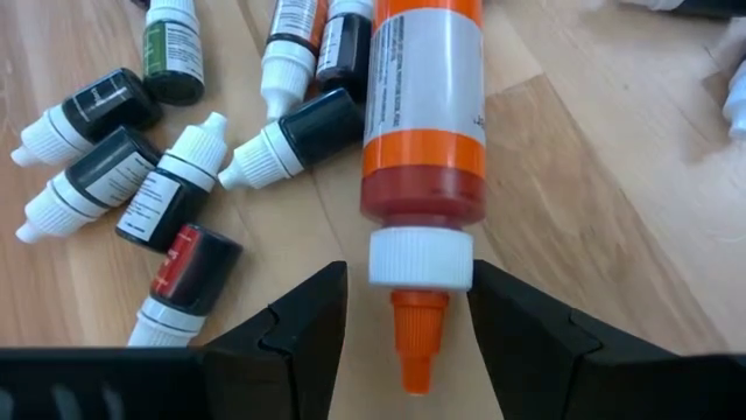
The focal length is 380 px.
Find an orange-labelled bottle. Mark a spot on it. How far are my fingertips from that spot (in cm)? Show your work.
Where the fingertips would meet: pixel (410, 279), depth ≈ 11.0 cm
Orange-labelled bottle: pixel (423, 153), depth ≈ 9.2 cm
Ahead = object depth − fingertip depth = 9.2 − 11.0 = -1.8 cm
Right of the fingertips ≈ 0.2 cm
Down from the fingertips ≈ -3.4 cm
Straight-line distance = √(ahead² + right² + down²) = √((-1.8)² + 0.2² + (-3.4)²) = 3.9 cm
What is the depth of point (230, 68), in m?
0.144
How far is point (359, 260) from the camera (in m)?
0.120
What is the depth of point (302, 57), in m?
0.124
